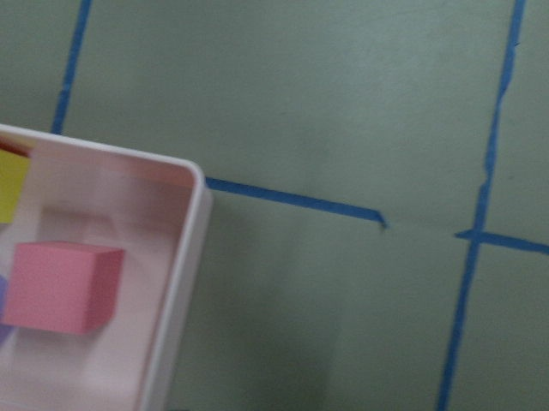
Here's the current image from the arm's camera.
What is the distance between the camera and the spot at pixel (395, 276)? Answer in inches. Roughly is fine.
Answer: around 14in
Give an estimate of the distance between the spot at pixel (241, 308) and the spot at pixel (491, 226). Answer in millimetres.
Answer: around 237mm
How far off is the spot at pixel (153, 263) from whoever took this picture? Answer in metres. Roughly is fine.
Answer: around 0.36m
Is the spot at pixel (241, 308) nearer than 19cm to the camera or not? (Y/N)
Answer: N
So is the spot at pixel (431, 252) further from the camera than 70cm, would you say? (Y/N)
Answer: N
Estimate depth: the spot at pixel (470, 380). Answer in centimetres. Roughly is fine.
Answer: around 35cm
